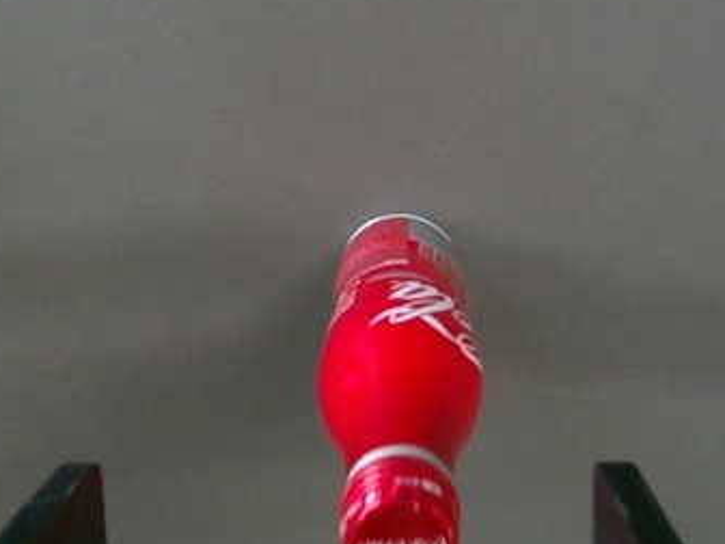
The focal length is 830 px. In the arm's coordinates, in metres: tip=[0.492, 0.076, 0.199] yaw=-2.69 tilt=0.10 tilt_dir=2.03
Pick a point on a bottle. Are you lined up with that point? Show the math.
Bottle: at (398, 376)
Where the gripper would land: (358, 305)
Offset right in the picture ~ 0.012 m
Offset up in the picture ~ -0.008 m
Picture right, in the arm's axes = (cos(yaw), sin(yaw)) = (cos(-2.69), sin(-2.69)) = (-0.900, -0.436)
Picture up, in the arm's axes = (-sin(yaw), cos(yaw)) = (0.436, -0.900)
Move = offset right * picture right + offset up * picture up = 0.012 * (-0.900, -0.436) + (-0.008) * (0.436, -0.900) = (-0.014, 0.002) m
New position = tip + move = (0.492, 0.076) + (-0.014, 0.002) = (0.478, 0.078) m
Length of the move = sqrt((-0.014)**2 + 0.002**2) = 0.014 m
Lined up (within 0.02 m)? 0.014 < 0.02, so yes
